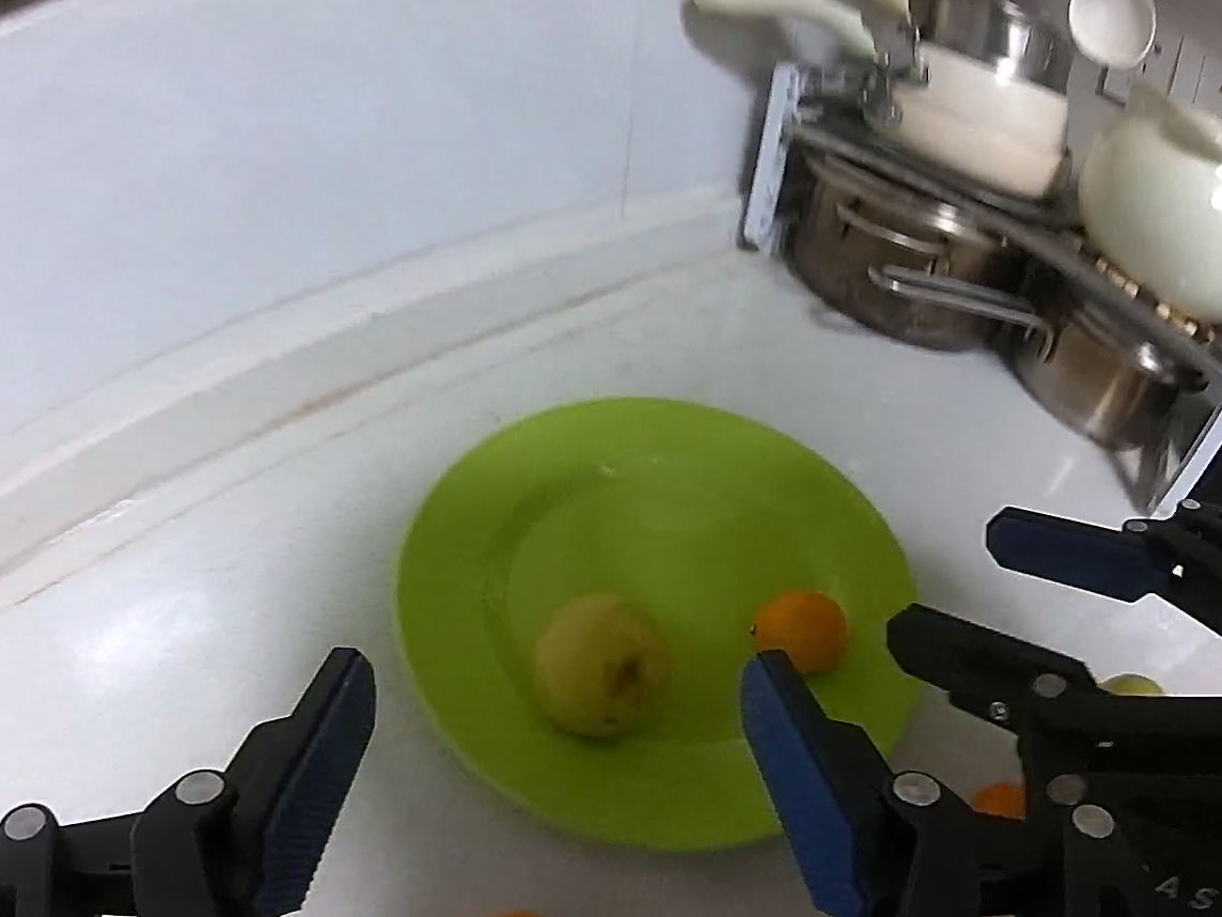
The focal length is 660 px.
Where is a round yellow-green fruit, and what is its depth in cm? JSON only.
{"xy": [599, 668], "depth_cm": 19.7}
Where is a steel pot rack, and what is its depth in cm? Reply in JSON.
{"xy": [997, 210], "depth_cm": 33.0}
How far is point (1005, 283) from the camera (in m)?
0.385
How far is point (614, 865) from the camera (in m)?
0.196
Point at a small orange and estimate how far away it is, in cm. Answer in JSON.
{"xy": [799, 633], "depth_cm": 22.9}
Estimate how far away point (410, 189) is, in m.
0.317
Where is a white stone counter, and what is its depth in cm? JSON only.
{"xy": [137, 619], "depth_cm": 24.8}
